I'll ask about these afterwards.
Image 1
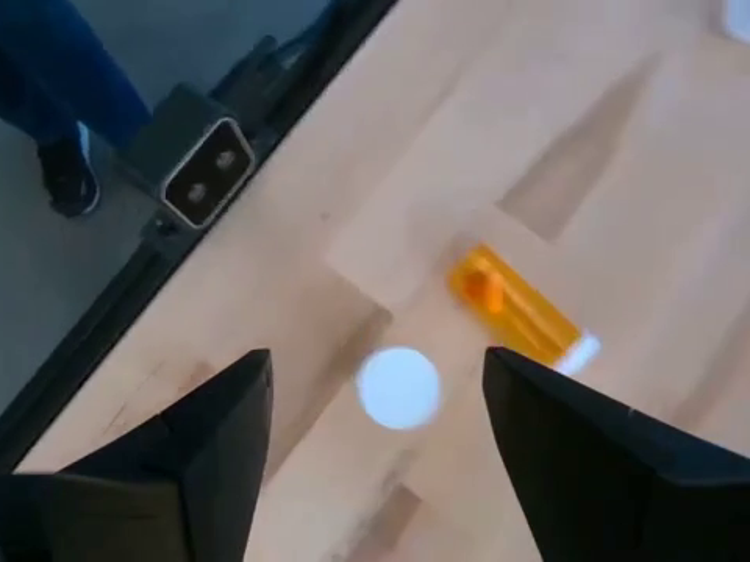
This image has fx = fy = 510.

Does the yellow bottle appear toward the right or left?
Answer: right
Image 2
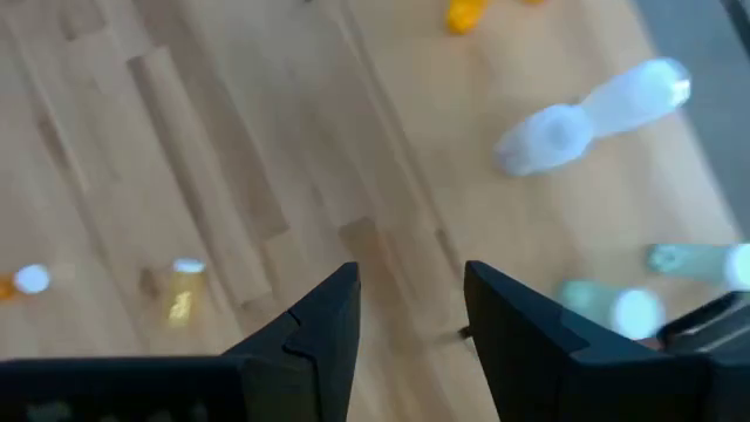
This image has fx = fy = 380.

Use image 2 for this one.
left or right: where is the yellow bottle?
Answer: left
